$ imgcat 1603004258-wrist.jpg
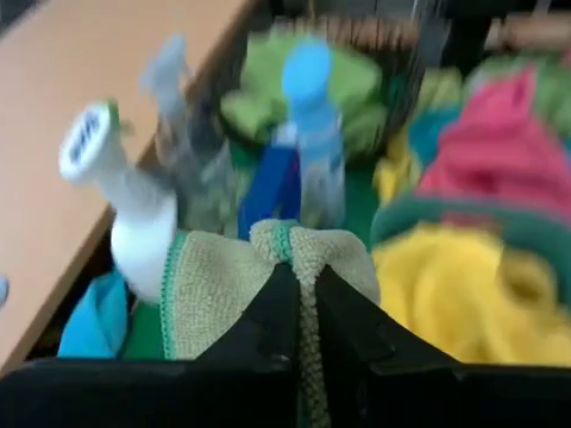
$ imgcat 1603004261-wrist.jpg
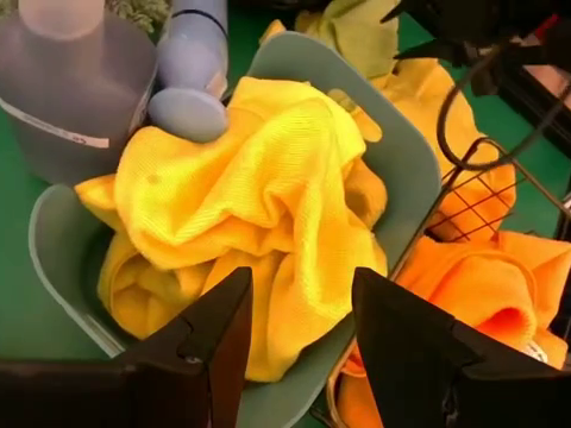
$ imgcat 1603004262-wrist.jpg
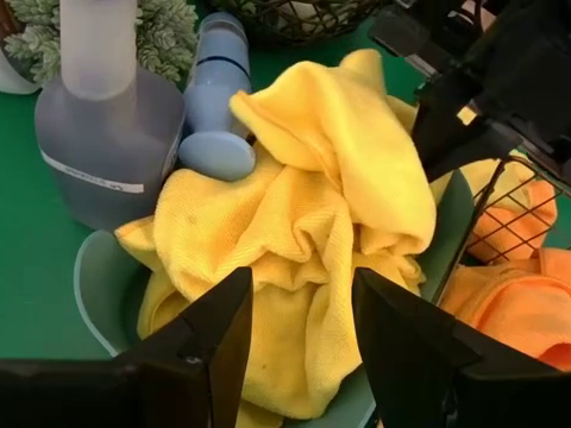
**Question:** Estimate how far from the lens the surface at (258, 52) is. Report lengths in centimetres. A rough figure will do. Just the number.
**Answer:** 48

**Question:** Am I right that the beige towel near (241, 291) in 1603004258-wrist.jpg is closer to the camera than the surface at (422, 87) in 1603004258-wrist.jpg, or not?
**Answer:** Yes

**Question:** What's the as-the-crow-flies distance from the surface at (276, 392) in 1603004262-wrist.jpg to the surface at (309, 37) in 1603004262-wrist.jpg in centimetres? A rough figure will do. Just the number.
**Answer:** 38

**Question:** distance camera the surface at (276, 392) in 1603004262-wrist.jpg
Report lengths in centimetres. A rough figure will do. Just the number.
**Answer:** 25

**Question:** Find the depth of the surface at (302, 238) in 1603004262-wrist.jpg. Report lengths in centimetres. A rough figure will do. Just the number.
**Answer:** 23

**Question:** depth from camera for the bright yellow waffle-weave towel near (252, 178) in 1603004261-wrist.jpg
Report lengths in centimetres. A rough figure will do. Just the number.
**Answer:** 23

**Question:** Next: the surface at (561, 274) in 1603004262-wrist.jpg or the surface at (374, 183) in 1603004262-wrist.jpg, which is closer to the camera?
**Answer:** surface at (374, 183) in 1603004262-wrist.jpg

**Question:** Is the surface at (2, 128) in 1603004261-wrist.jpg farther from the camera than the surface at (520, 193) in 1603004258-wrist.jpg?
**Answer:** No

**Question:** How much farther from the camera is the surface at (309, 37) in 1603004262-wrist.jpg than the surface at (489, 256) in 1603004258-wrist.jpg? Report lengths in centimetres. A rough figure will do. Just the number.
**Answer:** 12

